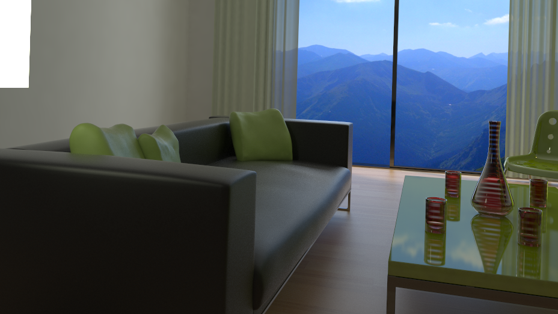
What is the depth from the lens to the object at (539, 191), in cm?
248.0
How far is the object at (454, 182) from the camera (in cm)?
264.7
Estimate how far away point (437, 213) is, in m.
1.946
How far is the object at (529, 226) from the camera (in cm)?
185.4
